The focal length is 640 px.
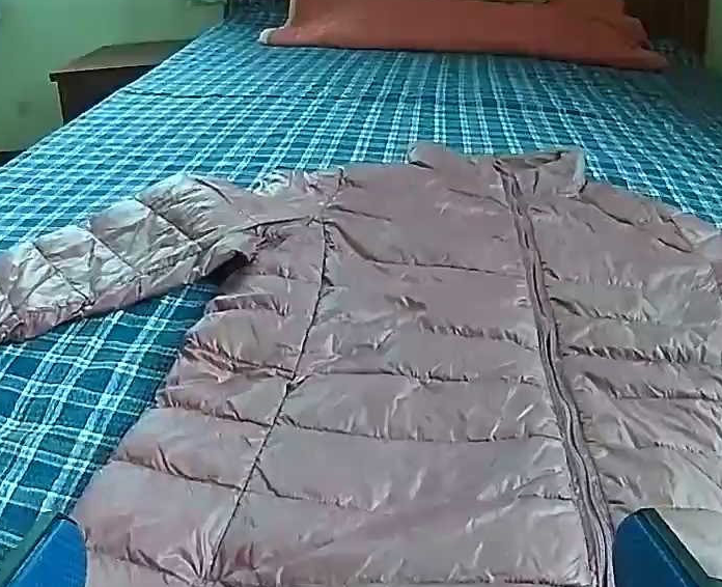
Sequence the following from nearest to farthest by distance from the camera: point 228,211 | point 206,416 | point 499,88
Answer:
point 206,416
point 228,211
point 499,88

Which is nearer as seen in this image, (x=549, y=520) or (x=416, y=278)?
(x=549, y=520)

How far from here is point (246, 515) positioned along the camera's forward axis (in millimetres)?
306

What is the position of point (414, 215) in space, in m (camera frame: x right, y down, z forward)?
(0.050, -0.074, 0.594)

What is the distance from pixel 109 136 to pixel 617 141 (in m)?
0.760

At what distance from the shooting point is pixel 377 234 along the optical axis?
56.1 cm

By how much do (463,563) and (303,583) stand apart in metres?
0.074

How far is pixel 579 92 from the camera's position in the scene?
1146 mm

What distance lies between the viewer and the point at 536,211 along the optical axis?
630mm

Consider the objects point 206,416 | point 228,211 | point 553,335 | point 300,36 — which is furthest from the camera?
point 300,36

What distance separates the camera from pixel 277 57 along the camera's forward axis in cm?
135.2

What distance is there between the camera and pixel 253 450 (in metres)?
0.347

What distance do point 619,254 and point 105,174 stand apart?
60.5 cm

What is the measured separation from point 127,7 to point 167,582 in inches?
83.69

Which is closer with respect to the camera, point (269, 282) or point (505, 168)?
point (269, 282)

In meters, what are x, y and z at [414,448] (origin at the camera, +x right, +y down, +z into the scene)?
(0.030, 0.087, 0.350)

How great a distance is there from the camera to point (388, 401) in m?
0.385

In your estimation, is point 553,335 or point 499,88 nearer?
point 553,335

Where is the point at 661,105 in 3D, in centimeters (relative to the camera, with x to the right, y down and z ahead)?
(59.6, -38.3, 113.4)

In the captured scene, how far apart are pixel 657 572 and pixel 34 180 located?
2.698ft

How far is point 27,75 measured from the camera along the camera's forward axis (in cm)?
206.0

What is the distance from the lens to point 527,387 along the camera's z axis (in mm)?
398

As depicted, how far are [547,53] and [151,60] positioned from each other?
1095 millimetres
